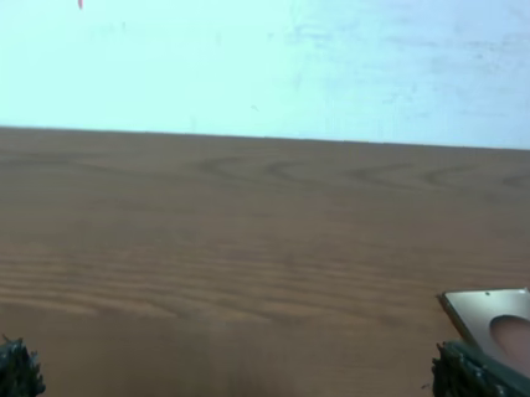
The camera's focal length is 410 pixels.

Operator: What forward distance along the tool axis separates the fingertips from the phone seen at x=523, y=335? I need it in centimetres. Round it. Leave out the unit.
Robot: 16
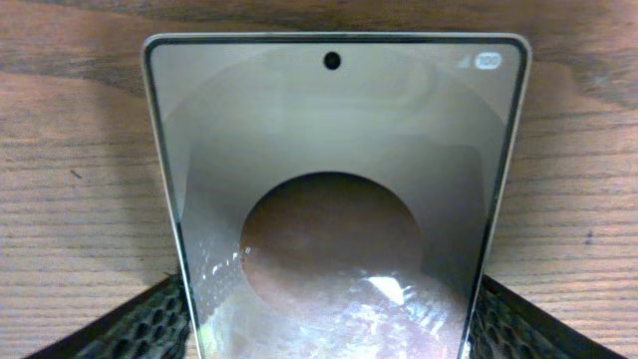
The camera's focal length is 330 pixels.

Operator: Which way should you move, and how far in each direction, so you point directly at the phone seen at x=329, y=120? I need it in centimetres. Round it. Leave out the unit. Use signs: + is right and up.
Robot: (0, 5)
